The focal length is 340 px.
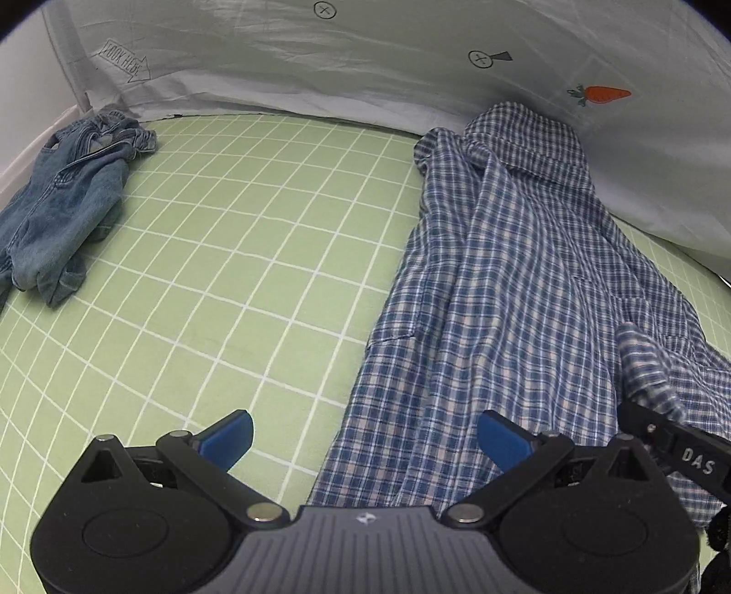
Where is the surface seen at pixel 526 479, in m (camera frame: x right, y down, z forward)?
(0.039, 0.036, 0.069)

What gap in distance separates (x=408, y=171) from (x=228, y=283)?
22.4 cm

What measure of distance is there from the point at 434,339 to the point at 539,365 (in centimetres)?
6.5

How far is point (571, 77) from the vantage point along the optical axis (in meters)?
0.233

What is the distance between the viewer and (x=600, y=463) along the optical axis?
0.070 m

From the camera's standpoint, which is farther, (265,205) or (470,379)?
(265,205)

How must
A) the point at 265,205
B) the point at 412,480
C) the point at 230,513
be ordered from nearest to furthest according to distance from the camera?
the point at 230,513
the point at 412,480
the point at 265,205

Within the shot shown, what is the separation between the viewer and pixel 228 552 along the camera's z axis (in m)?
0.047

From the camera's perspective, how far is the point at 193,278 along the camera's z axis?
0.825 feet

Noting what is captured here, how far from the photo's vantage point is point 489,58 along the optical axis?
26.1 centimetres

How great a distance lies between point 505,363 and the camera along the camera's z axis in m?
0.174

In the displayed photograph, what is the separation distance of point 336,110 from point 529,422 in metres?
0.418

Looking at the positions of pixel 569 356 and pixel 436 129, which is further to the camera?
pixel 436 129

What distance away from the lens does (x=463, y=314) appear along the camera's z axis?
18.8 cm

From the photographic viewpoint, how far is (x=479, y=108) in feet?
1.084

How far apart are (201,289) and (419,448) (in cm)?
20.0

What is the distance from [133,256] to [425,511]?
1.061 ft

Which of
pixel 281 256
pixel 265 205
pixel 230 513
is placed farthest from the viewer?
pixel 265 205

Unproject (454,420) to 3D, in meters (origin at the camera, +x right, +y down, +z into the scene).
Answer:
(0.045, 0.045, 0.164)

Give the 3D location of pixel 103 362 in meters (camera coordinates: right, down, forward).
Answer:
(-0.205, 0.025, 0.209)

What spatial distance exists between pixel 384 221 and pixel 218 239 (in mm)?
150

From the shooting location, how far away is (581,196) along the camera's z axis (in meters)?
0.307

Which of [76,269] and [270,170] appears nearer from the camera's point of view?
[76,269]
